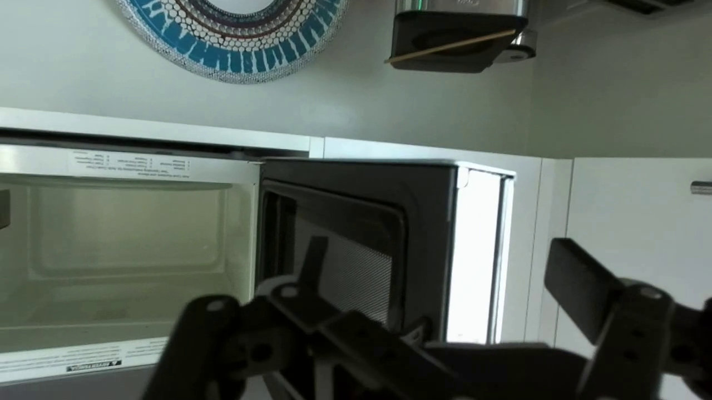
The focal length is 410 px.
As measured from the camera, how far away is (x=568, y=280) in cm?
14.4

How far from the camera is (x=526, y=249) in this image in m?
0.839

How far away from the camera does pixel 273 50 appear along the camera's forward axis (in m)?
0.828

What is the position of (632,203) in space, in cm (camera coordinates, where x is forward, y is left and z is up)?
(72.4, -48.4, -0.3)

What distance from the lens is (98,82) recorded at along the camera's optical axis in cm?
72.6

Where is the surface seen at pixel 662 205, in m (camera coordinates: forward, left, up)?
(0.680, -0.505, -0.007)

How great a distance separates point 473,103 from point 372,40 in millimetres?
333

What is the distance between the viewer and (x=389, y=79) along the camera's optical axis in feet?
3.220

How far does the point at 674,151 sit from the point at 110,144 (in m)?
1.015

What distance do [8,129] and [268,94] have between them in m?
0.512

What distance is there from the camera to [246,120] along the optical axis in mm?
846

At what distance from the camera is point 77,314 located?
55.5cm

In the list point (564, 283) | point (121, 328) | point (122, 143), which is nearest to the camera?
point (564, 283)

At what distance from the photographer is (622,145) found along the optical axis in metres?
0.941

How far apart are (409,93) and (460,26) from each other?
48.2cm

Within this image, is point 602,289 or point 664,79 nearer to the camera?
point 602,289
